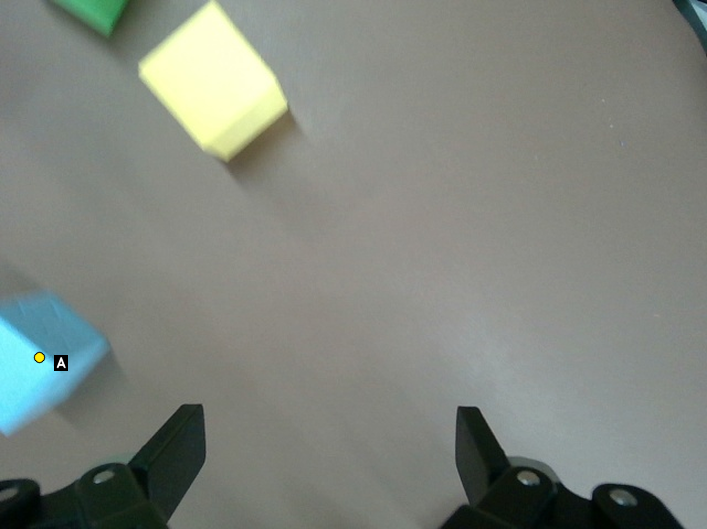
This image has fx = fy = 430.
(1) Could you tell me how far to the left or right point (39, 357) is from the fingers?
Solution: Roughly 19.8 centimetres to the left.
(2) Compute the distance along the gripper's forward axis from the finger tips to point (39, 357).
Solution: Estimated 11.3 centimetres.
